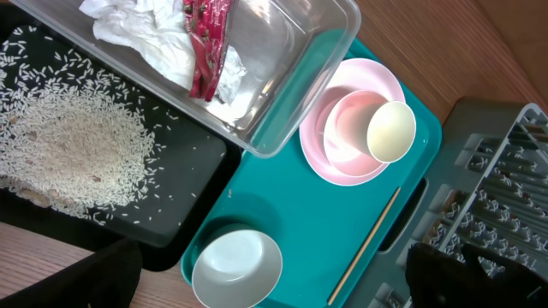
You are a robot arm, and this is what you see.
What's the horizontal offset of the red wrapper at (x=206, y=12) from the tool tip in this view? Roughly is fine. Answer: 7 cm to the left, approximately.
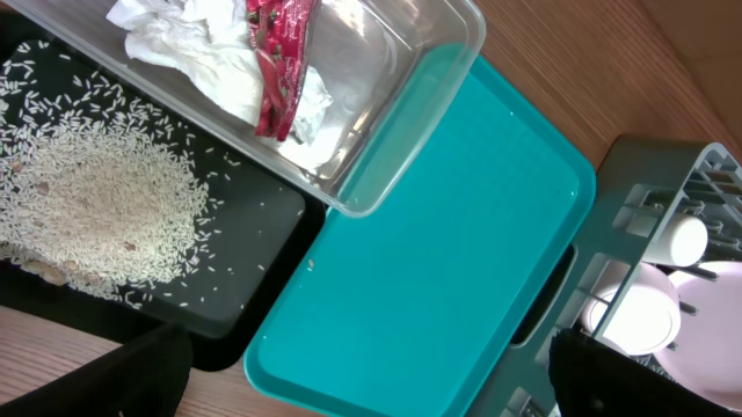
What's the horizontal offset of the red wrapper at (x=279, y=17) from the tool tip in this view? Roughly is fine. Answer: 7 cm to the left, approximately.
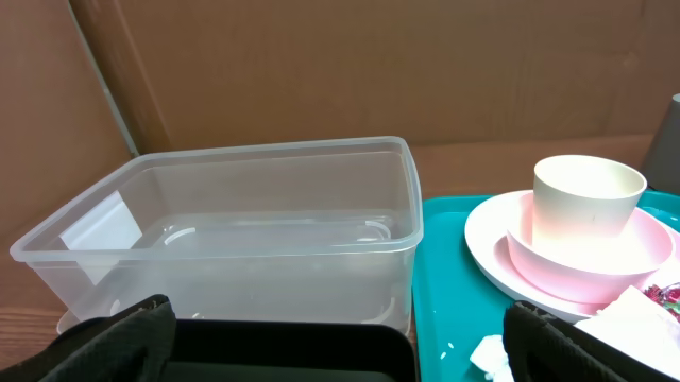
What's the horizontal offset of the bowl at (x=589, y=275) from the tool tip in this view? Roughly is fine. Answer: 18 cm to the right, approximately.
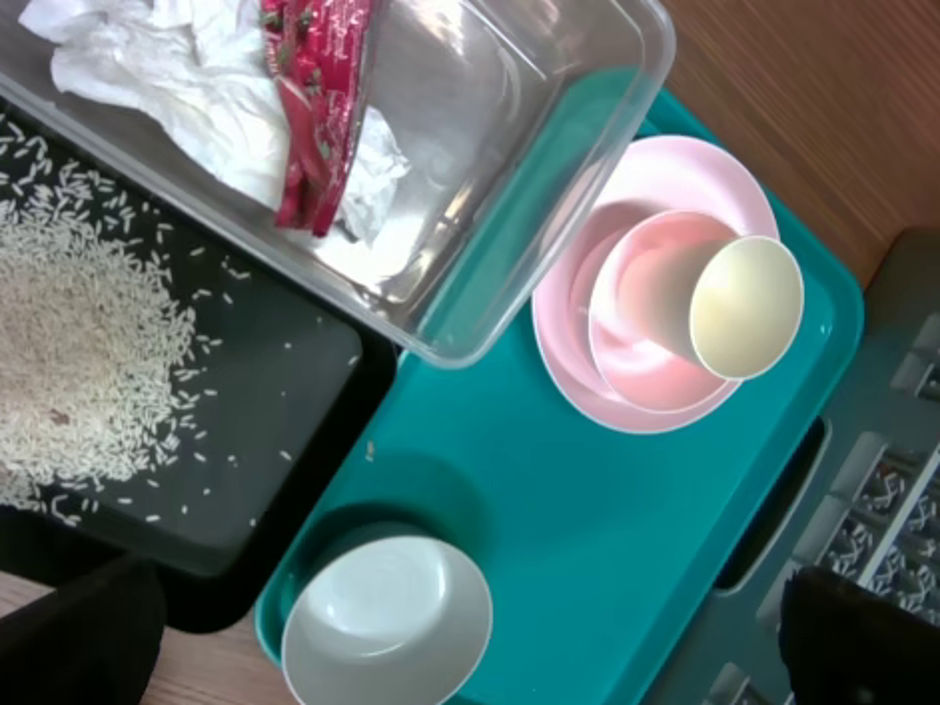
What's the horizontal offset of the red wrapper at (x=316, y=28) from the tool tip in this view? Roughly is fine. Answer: 7 cm to the left, approximately.
